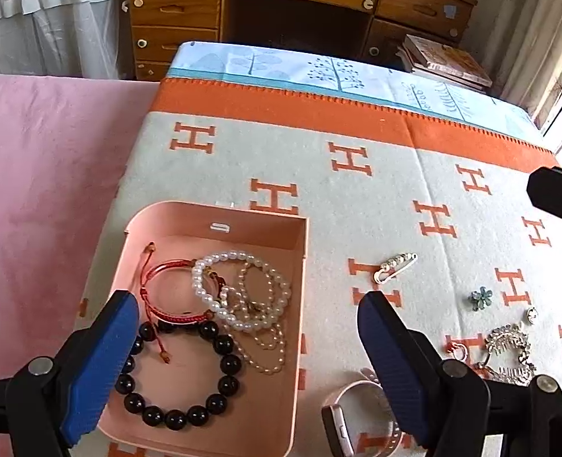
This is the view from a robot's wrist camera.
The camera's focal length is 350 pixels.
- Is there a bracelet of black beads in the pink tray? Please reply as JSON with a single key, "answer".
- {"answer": "yes"}
- distance from camera to the spot at pixel (135,43)? Roughly is fine.
- roughly 1094 millimetres
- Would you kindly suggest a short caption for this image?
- Sorting jewelry with a gripper
- Assess if the pin @ (397,262) is at a larger distance from the camera than the watch @ (346,424).
- yep
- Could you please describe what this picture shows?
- A gripper with dark blue pads is held over a surface covered with an H-patterned cloth, where a pink tray holds bracelets and other small pieces of jewelry lie to its right.
- Say whether the H-patterned blanket @ (417,173) sits closer to the lens than the spot at pixel (133,168) does.
- nope
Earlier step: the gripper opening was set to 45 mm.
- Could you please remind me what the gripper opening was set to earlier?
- The gripper opening was set to 45 mm.
